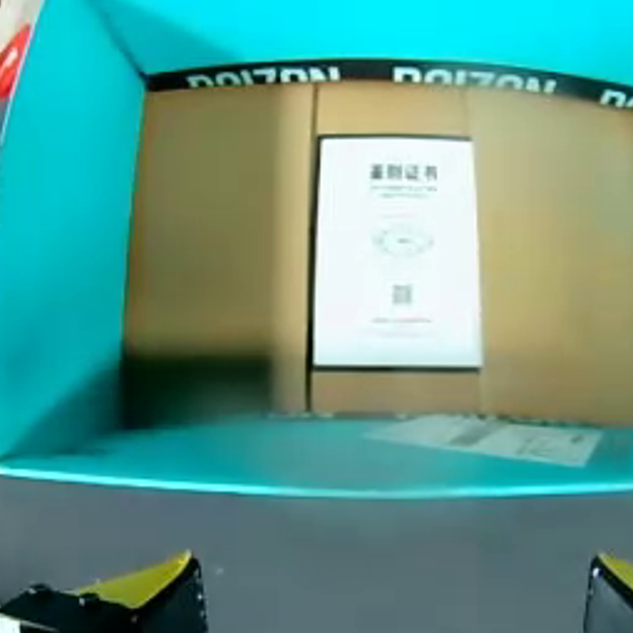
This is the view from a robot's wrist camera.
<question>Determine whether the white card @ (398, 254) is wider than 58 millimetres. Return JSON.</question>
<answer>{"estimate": true}</answer>
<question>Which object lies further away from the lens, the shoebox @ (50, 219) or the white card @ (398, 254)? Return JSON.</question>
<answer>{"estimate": "white card"}</answer>
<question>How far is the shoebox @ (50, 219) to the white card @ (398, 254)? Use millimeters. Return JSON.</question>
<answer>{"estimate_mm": 224}</answer>
